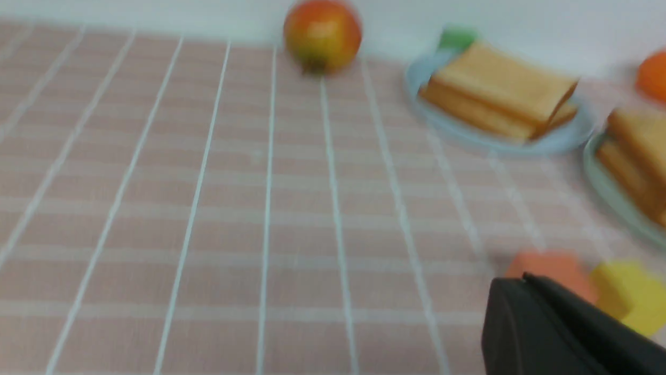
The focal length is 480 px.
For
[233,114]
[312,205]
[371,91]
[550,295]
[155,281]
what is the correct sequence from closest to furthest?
1. [550,295]
2. [155,281]
3. [312,205]
4. [233,114]
5. [371,91]

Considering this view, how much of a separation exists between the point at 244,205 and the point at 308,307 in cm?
9.1

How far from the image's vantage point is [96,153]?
1.108 feet

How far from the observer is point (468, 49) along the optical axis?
20.03 inches

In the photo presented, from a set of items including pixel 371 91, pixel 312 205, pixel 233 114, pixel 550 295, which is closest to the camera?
pixel 550 295

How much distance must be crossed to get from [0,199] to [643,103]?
65.1 centimetres

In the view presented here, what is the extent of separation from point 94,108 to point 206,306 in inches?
8.32

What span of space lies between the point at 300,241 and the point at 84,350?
0.434 feet

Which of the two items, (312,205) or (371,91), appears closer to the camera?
(312,205)

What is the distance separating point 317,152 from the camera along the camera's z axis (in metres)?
0.39

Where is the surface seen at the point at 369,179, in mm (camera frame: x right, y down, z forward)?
(28, -6, 373)

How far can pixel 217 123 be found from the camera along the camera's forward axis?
395 millimetres

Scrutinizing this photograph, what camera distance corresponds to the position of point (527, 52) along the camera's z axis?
59.0cm

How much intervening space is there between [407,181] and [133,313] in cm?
22.1

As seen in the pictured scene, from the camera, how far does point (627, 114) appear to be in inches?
16.82

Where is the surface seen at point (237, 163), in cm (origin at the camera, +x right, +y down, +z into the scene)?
(-7.1, -1.8, 35.8)

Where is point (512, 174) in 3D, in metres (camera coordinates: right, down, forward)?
(0.155, -0.011, 0.416)

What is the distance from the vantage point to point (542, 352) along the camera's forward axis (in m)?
0.09

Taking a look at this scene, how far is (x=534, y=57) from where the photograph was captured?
0.60 metres

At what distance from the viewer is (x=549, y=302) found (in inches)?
4.02

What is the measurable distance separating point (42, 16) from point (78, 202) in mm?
297

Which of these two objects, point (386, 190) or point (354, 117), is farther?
point (354, 117)

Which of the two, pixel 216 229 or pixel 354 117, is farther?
pixel 354 117
